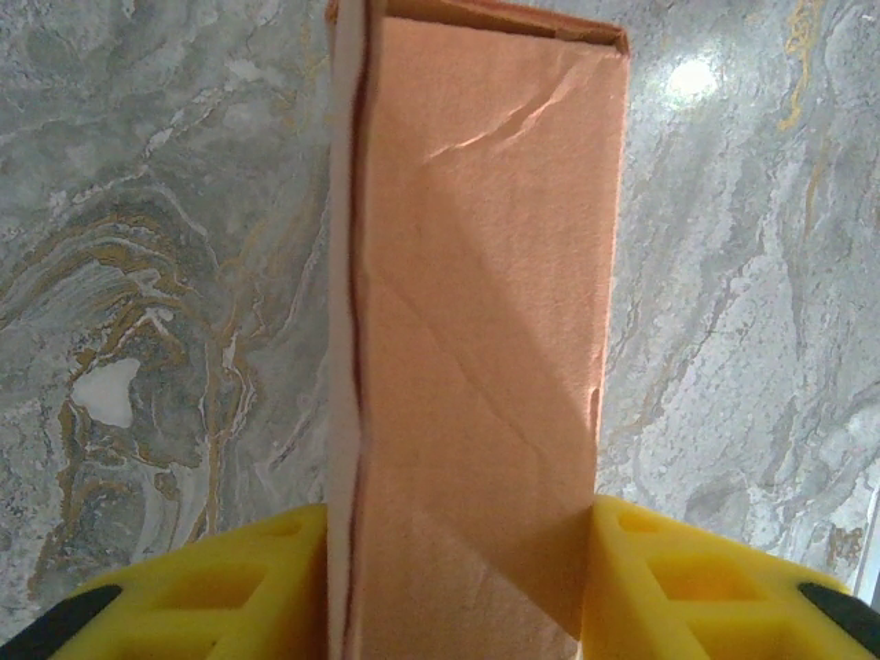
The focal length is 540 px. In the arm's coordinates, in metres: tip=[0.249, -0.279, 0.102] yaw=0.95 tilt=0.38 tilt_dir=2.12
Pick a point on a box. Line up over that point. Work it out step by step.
Box: at (477, 129)
Spot straight below the gripper: (454, 533)
Gap right in the image ≈ 0.001 m
Gap up in the image ≈ 0.064 m
Image right, in the arm's axes = (cos(yaw), sin(yaw)) = (cos(0.95), sin(0.95)) = (0.582, 0.813)
Image up, in the arm's axes = (-sin(yaw), cos(yaw)) = (-0.813, 0.582)
Move = gap right × image right + gap up × image up = 0.001 × (0.582, 0.813) + 0.064 × (-0.813, 0.582) = (-0.051, 0.038) m
Goal = tip + move = (0.249, -0.279) + (-0.051, 0.038) = (0.198, -0.241) m
Distance to move = √((-0.051)² + 0.038²) = 0.064 m
Lined up before moving (within 0.02 m)? 0.064 ≥ 0.02, so no
